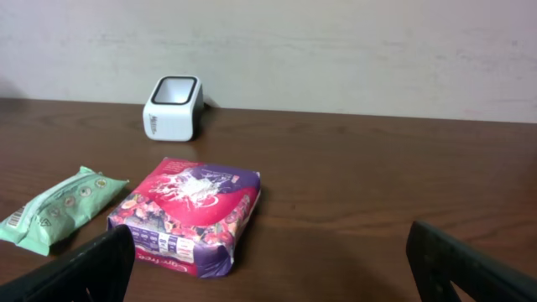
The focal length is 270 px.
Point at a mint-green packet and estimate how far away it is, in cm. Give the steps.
Position in the image: (68, 205)
Endpoints: (47, 190), (78, 227)
Size in pixels = √((78 − 47)² + (227 − 190)²) = 48 px
Physical size ≈ 5.3 cm
Distance from the camera = focal length × physical size ÷ size in pixels = 270 × 5.3 ÷ 48 = 29.8 cm
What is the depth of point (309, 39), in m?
0.517
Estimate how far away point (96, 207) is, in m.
0.326
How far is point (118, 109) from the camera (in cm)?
61.4
